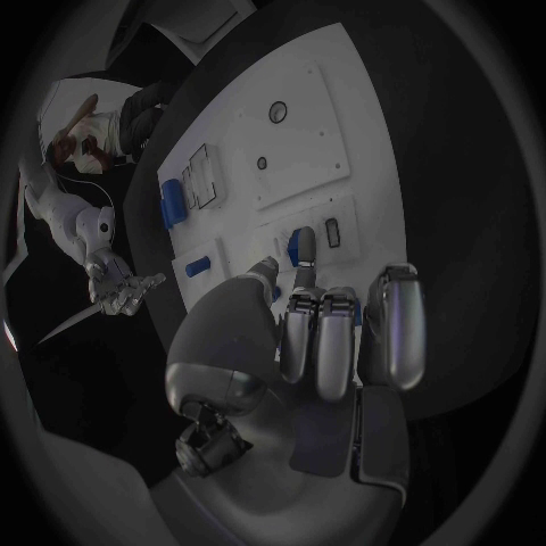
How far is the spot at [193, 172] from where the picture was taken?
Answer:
191 mm
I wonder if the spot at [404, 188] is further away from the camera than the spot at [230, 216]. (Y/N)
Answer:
N
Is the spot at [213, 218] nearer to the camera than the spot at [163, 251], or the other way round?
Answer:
the spot at [213, 218]
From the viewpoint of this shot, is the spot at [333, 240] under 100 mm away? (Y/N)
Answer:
N
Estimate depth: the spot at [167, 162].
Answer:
231 mm
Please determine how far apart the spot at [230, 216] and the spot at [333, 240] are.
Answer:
139 mm
